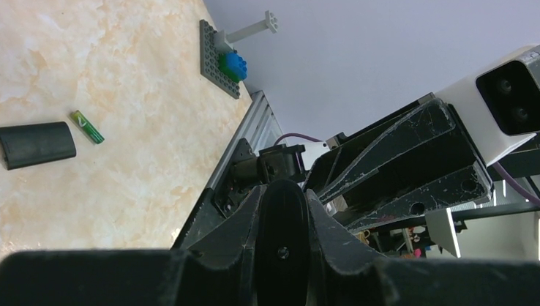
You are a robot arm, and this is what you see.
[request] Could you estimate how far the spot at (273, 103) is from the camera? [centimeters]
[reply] 88.9 centimeters or so.
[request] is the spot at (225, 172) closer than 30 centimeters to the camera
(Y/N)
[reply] N
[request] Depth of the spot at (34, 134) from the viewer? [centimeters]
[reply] Looks like 31.4 centimeters.
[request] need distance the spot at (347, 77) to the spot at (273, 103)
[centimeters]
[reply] Approximately 21.4 centimeters.
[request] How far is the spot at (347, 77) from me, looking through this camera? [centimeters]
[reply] 80.0 centimeters or so.
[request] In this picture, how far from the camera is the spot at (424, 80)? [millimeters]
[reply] Approximately 764 millimeters.
